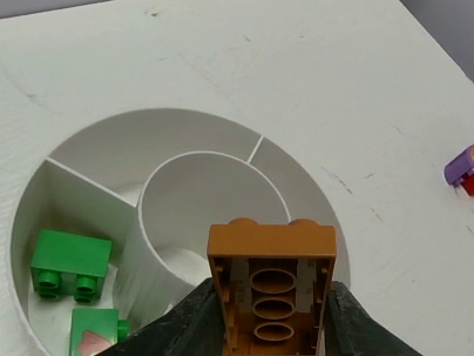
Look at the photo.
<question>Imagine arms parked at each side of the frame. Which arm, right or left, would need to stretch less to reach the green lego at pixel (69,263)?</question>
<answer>Left.</answer>
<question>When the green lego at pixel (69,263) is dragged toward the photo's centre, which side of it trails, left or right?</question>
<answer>Left.</answer>
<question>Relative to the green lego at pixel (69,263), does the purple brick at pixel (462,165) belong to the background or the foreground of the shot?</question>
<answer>The background.</answer>
